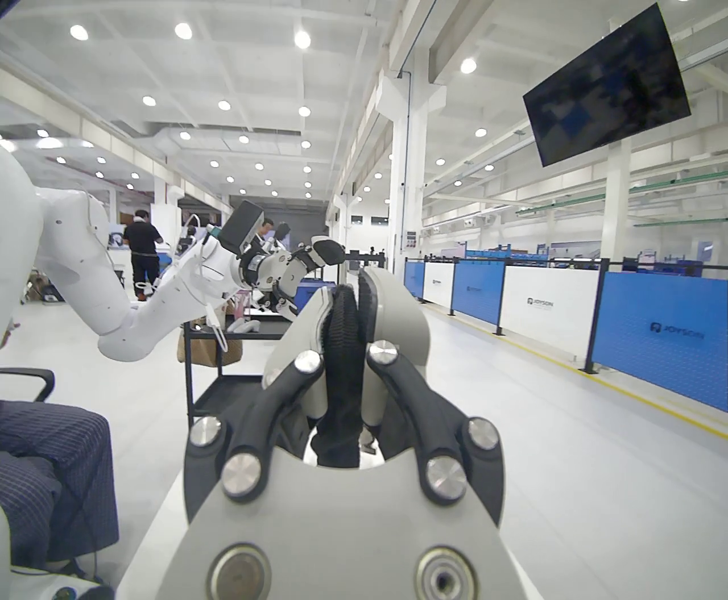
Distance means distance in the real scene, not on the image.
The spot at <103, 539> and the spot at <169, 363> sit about 4.9 ft from each other.
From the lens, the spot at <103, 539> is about 2.2 ft away.
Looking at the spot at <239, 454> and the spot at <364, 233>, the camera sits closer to the spot at <239, 454>.
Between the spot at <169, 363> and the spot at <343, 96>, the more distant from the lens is the spot at <343, 96>.
